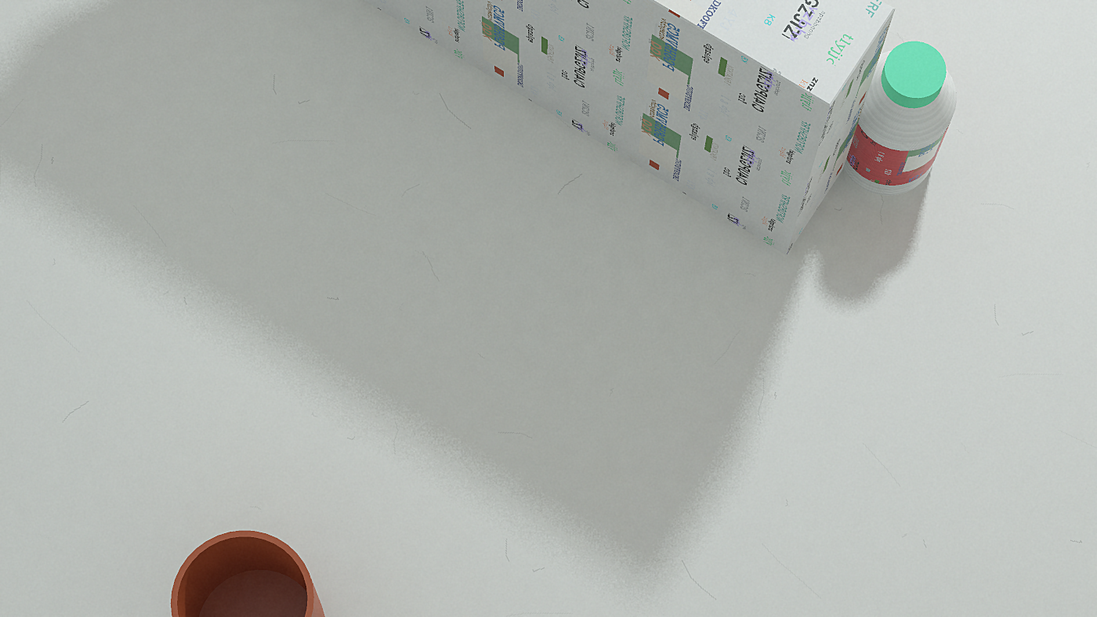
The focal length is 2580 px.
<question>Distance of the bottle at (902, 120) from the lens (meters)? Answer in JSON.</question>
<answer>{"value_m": 1.27}</answer>
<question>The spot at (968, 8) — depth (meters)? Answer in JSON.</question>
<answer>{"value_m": 1.38}</answer>
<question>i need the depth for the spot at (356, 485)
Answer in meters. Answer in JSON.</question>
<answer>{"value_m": 1.30}</answer>
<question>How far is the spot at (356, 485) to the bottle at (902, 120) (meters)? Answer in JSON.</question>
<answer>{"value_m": 0.33}</answer>
